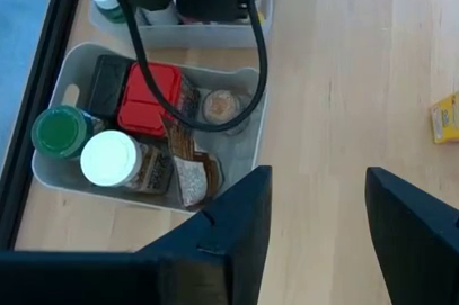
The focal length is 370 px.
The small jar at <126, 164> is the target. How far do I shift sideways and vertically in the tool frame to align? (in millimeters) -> left: 135 millimeters / down: 77 millimeters
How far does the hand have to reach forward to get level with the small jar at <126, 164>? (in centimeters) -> 16.0 centimeters
